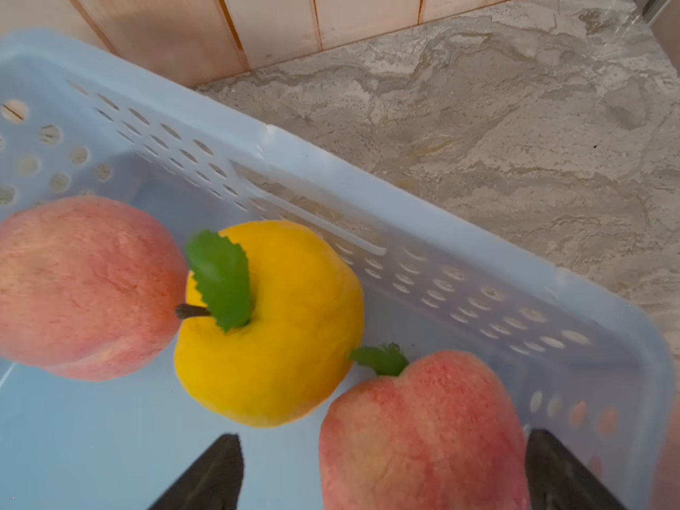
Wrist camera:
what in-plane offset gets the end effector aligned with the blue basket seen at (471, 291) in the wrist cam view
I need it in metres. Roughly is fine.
right 0.03 m / up 0.02 m

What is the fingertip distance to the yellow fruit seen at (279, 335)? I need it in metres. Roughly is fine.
0.05 m

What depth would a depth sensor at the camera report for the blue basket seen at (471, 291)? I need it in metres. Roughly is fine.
0.13 m

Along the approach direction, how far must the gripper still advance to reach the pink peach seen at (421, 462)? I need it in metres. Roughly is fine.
0.01 m

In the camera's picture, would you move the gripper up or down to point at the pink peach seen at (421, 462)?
down

